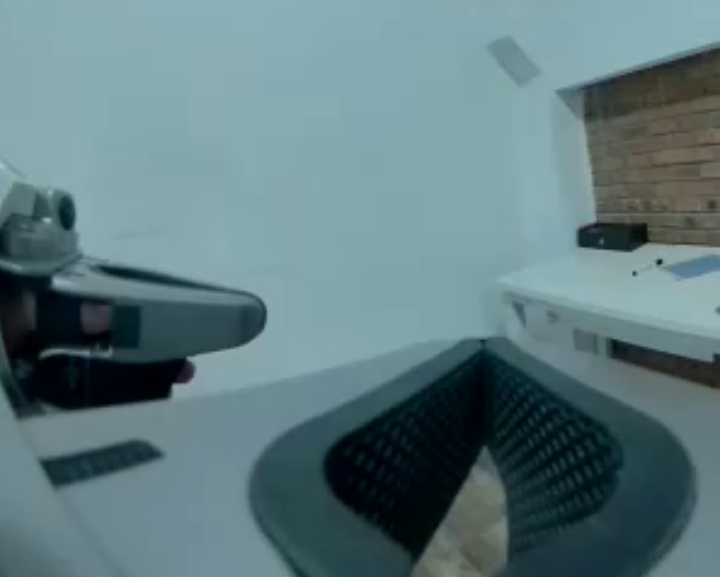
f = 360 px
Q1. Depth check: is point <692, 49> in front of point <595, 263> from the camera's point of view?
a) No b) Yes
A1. b

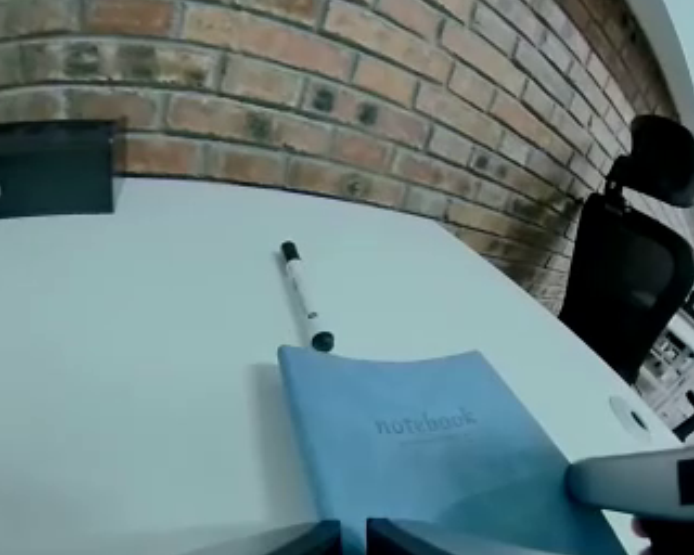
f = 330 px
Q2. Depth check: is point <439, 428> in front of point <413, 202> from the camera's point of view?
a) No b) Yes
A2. b

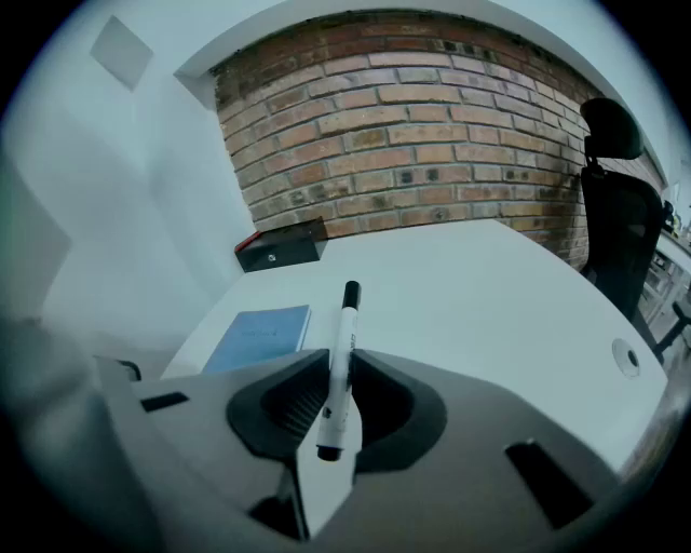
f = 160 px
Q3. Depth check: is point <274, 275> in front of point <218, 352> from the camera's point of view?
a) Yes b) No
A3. b

